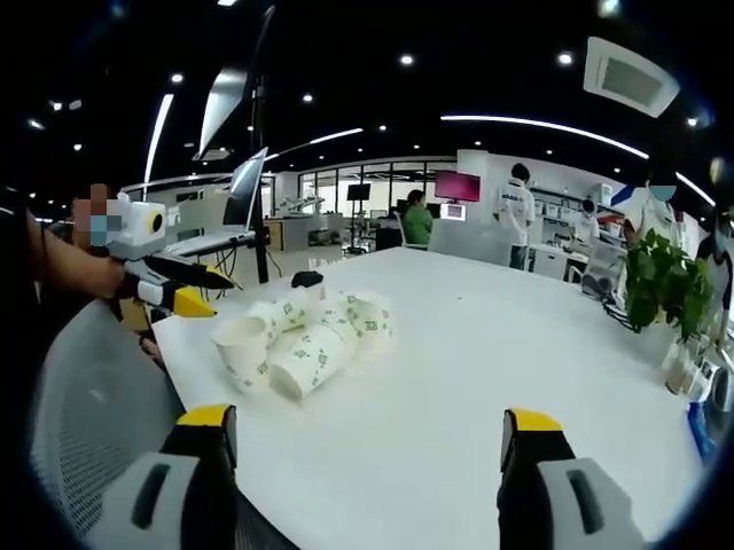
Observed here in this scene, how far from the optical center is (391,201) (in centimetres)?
517.0

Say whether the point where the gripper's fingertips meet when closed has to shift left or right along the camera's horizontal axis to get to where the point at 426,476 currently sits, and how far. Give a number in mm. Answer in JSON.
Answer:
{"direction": "right", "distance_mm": 42}

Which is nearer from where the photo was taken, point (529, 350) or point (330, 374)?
point (330, 374)

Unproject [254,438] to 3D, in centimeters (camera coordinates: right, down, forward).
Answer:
(-11.9, 15.0, 20.1)

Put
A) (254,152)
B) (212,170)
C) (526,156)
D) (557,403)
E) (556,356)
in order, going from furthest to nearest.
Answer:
(212,170) > (526,156) > (254,152) > (556,356) > (557,403)

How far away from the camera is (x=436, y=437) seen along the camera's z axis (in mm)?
217

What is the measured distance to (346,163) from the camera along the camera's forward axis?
5.34 meters

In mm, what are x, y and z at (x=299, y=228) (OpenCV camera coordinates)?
(-1405, -1387, 4736)

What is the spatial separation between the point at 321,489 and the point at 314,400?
0.396 feet

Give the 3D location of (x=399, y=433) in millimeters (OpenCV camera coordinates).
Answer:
(33, 145, 224)

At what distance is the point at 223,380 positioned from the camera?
0.28 meters

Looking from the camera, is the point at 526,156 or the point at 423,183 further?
the point at 423,183

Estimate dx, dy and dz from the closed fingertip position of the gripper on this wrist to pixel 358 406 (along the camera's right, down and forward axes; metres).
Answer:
(-0.022, 0.074, 0.135)

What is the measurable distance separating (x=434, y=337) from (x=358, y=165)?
5.78 m

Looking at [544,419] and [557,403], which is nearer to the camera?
[544,419]

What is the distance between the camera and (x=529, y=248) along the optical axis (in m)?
2.17

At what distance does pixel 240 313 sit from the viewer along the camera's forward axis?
48.3 cm

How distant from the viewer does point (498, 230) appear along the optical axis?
1025 millimetres

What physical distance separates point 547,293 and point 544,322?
29.5 cm

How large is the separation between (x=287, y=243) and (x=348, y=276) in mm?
4327

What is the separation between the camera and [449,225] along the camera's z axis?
3.840 ft

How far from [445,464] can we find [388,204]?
5.60 metres

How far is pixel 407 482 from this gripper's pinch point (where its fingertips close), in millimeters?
120

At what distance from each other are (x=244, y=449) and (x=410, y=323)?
14.37 inches

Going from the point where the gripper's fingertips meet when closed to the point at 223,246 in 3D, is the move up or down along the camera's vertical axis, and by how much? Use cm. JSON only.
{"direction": "up", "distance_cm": 18.0}

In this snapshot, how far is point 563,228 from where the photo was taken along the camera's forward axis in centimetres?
350.4

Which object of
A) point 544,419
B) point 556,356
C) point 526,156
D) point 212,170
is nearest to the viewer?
point 544,419
